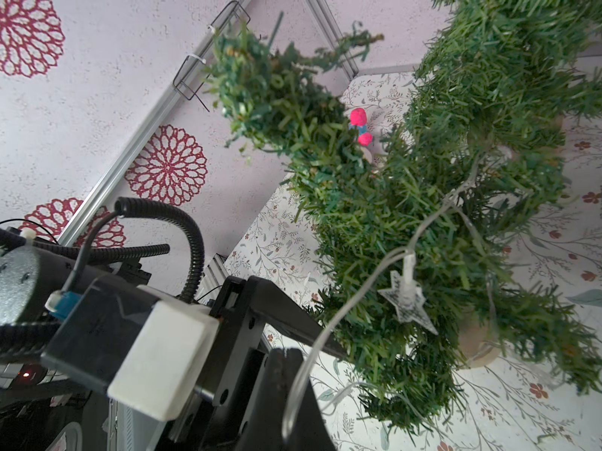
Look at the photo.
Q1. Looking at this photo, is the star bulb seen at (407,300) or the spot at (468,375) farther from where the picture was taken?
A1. the spot at (468,375)

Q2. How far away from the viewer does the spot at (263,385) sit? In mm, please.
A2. ~75 mm

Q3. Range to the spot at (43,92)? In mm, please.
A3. ~478 mm

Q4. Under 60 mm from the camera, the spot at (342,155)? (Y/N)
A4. N

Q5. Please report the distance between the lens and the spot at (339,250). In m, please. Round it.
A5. ~0.17 m

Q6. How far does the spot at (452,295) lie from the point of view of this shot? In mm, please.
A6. ~167 mm

